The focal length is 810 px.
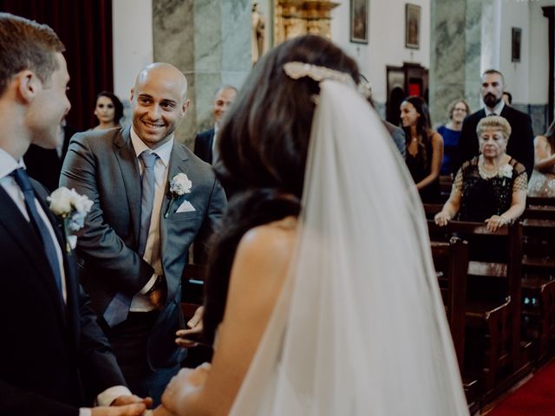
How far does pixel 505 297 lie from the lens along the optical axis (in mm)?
5027

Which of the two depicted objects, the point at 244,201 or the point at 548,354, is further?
the point at 548,354

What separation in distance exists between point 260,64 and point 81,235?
155 cm

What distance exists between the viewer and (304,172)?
161cm

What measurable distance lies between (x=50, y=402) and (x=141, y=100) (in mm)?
1585

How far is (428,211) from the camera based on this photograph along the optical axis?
6188mm

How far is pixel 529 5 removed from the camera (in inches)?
705

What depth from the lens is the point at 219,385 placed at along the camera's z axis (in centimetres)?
163

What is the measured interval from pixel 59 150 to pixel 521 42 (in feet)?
44.1

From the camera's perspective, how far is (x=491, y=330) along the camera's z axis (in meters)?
4.62

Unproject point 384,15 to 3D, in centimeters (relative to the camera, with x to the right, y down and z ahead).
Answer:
(175, -315, 1317)

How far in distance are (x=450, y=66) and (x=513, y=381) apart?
7386 millimetres

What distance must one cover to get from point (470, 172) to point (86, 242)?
11.8ft

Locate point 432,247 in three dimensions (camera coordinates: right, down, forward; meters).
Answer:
(0.84, 0.21, 4.38)

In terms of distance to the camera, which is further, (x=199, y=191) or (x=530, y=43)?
(x=530, y=43)

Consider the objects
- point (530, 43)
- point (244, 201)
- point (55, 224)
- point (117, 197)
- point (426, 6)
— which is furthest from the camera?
point (530, 43)

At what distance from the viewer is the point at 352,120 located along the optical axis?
5.36 ft

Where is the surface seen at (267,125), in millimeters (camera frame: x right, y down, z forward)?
(-19, -160, 1563)

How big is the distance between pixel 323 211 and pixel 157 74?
1.71 metres

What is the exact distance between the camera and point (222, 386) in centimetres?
163

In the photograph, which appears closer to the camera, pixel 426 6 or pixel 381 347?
pixel 381 347

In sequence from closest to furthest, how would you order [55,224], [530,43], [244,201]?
[244,201] → [55,224] → [530,43]

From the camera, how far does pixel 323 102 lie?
1.59 m
